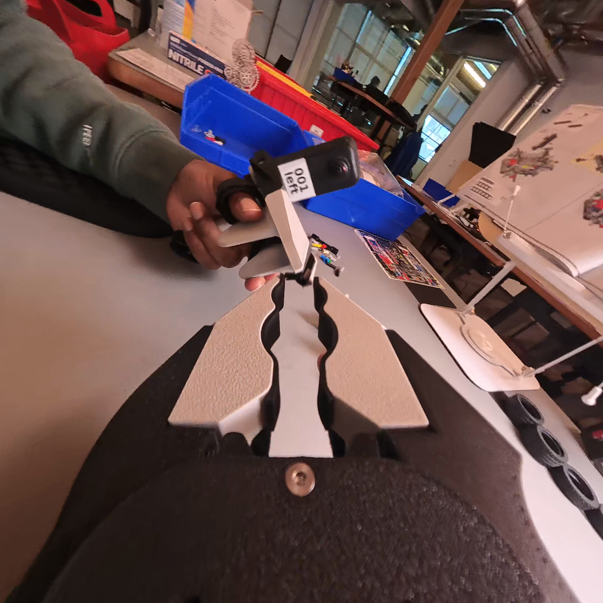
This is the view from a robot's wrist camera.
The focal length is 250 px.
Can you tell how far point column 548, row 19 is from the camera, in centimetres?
307.3 centimetres
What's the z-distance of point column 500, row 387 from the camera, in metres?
0.383 metres
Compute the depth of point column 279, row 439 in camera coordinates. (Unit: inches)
7.4 inches
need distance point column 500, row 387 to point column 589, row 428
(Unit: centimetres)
17.3 centimetres
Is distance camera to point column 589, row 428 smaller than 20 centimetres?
no
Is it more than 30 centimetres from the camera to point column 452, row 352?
yes
